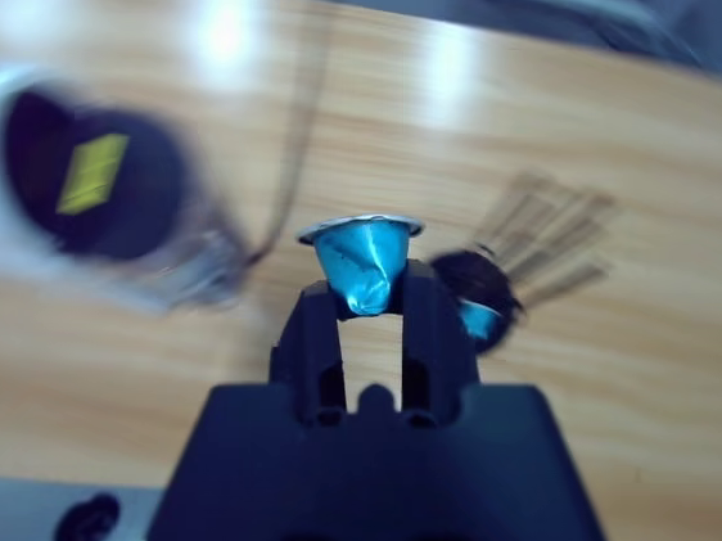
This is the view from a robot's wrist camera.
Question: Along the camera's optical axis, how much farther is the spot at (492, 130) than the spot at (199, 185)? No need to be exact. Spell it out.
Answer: Two hundred twenty-two millimetres

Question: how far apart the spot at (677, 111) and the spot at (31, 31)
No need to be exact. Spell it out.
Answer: Eight hundred two millimetres

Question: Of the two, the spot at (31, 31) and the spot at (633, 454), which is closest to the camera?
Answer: The spot at (633, 454)

